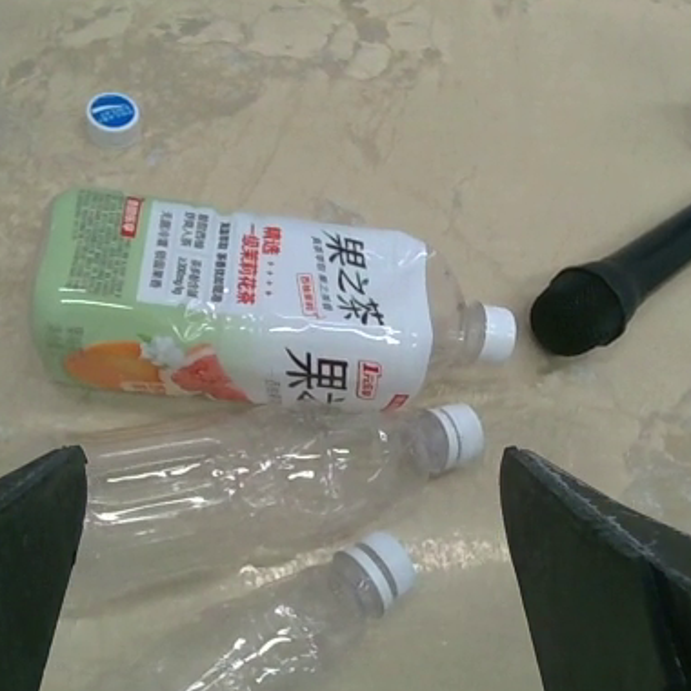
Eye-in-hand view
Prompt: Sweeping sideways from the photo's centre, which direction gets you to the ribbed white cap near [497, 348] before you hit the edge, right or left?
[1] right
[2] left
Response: 1

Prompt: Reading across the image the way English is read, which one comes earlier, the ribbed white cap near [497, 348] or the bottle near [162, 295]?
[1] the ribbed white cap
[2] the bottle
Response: 2

